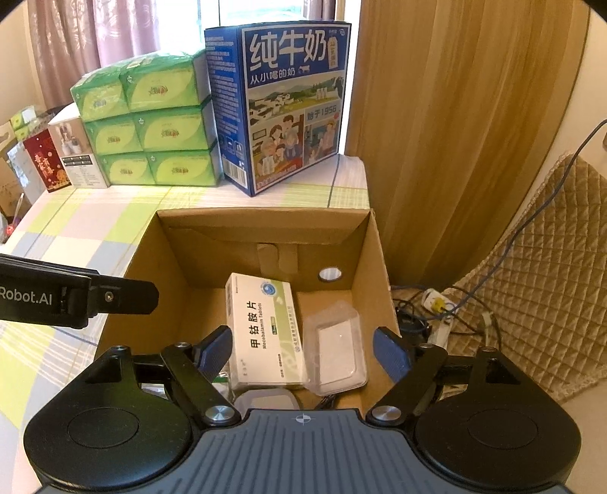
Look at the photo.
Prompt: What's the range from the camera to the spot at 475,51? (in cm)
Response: 33.4

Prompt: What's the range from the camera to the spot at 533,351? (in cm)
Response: 41.2

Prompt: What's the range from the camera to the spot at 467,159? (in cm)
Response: 51.9

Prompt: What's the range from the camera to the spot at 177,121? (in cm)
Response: 37.1

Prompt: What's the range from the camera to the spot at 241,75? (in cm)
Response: 30.2

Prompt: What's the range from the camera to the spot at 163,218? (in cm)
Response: 25.2

